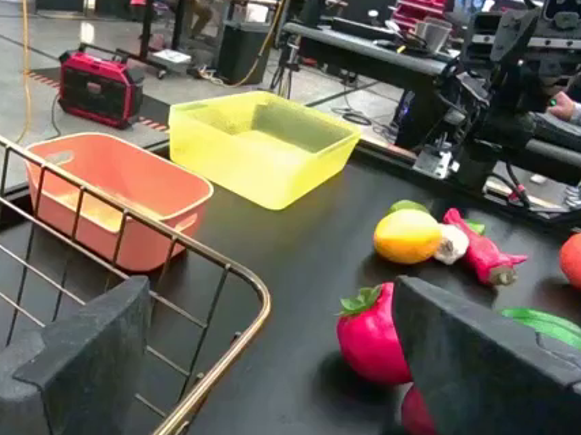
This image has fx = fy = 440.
- Robot, how far forward along the approach axis is the red fruit seen at 370,347 from your fingertips?
A. 9.3 centimeters
B. 14.0 centimeters
- B. 14.0 centimeters
- how far to strafe and how far to raise or lower to aim at the red fruit seen at 370,347
A. 7.7 centimeters left / 11.9 centimeters down
B. 7.7 centimeters right / 11.9 centimeters down
C. 7.7 centimeters left / 11.9 centimeters up
D. 7.7 centimeters right / 11.9 centimeters up
- B. 7.7 centimeters right / 11.9 centimeters down
- In this picture, the lemon seen at 407,231 is left of the gripper or right?
A. left
B. right
- B. right
- Estimate how far the pepper seen at 494,263 sits to the left or right of the gripper tips.
A. 26.2 centimeters right
B. 26.2 centimeters left
- A. 26.2 centimeters right
- Is the pepper seen at 494,263 beyond where the jaws end up after a 50 centimeters advance along their pointing direction?
A. Yes
B. No
- B. No
- How much reach is still needed along the approach axis to get level with the lemon seen at 407,231?
A. 31.6 centimeters
B. 8.8 centimeters
C. 16.7 centimeters
D. 59.9 centimeters
- A. 31.6 centimeters
